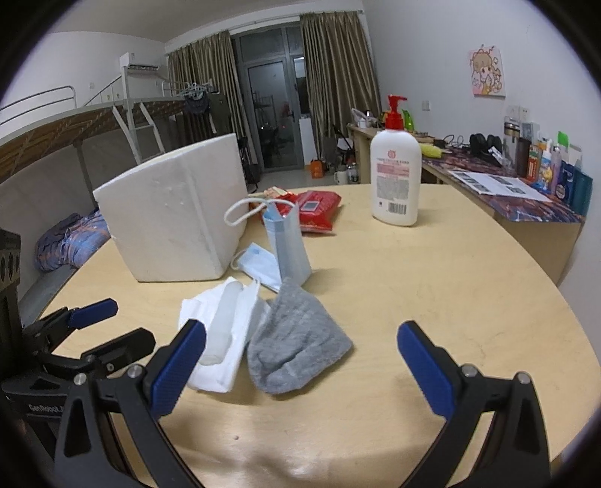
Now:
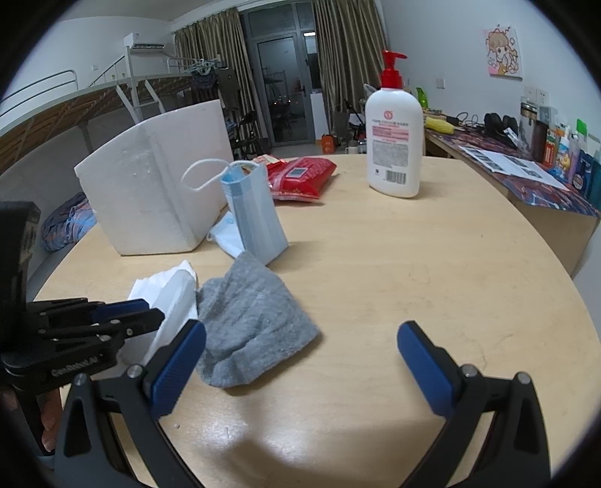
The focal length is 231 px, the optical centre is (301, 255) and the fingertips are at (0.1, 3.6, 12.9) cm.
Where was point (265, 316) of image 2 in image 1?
[313, 332]
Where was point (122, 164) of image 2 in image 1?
[152, 194]
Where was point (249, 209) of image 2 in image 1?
[288, 243]
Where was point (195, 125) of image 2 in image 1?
[220, 159]
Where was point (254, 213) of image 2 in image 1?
[291, 246]
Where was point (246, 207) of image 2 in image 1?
[286, 242]
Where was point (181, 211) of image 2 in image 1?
[211, 242]
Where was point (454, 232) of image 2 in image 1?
[450, 254]
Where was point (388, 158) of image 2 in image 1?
[391, 192]
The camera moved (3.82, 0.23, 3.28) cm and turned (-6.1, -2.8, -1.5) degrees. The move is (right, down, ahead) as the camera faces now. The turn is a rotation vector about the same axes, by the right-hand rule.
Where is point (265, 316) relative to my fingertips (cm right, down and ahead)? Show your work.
Same point in image 1: (313, 332)
Lens distortion: small
Corrected for the turn = (313, 332) rotated by (6.1, 2.8, 1.5) degrees = (322, 306)
Shift in x = 322 - 265 = 57 px
Pixels from centre = 322 - 301 = 21 px
Depth = (focal length * move right - pixels from centre * move ahead) / shift = (231 * 3.82 - 21 * 3.28) / 57 = (882.42 - 68.88) / 57 = 813.54 / 57 = 14.3 cm
Right of the camera = (x - centre x) * depth / focal length = (265 - 301) * 14.3 / 231 = -2.2 cm
Down from the camera = (y - centre y) * depth / focal length = (316 - 255) * 14.3 / 231 = 3.8 cm
Offset = (right, down, depth) - fingertips = (-2.2, 3.8, 14.3) - (0.1, 3.6, 12.9) = (-2.3, 0.2, 1.4) cm
Would the fingertips close on that exact spot? maybe
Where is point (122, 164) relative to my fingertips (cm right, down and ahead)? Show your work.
Same point in image 1: (152, 194)
Lens distortion: too large to triangulate
Depth: about 17.5 cm
Right of the camera: about -19.0 cm
Down from the camera: about -9.7 cm
Offset = (right, down, depth) - fingertips = (-19.0, -9.7, 17.5) - (0.1, 3.6, 12.9) = (-19.1, -13.3, 4.6) cm
Would the fingertips close on that exact spot? no
